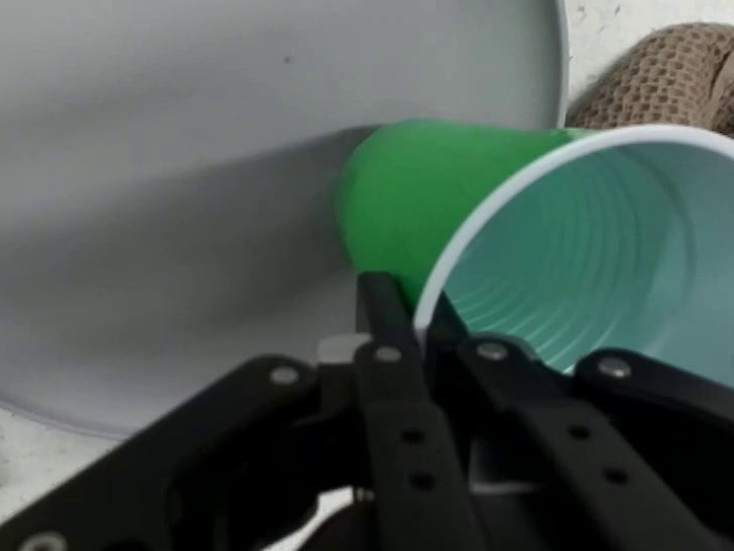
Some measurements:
<question>So how far away from us is the surface at (119, 321) in this picture?
A. 29 centimeters B. 53 centimeters</question>
<answer>A.</answer>
<question>Estimate the distance between the camera and the surface at (622, 45).
A. 65 centimeters B. 29 centimeters C. 43 centimeters D. 98 centimeters</question>
<answer>B.</answer>
<question>Which is nearer to the camera, would you say: the surface at (105, 175) or the surface at (225, 410)?
A. the surface at (105, 175) B. the surface at (225, 410)</question>
<answer>B.</answer>
<question>Which is closer: the surface at (355, 372), the surface at (581, 55)?
A. the surface at (581, 55) B. the surface at (355, 372)</question>
<answer>B.</answer>
<question>what is distance of the surface at (106, 219) to the camera
A. 53 centimeters B. 37 centimeters C. 27 centimeters</question>
<answer>C.</answer>
<question>What is the Euclidean distance between the surface at (119, 321) and the surface at (225, 410)?
A. 10 centimeters B. 20 centimeters</question>
<answer>B.</answer>
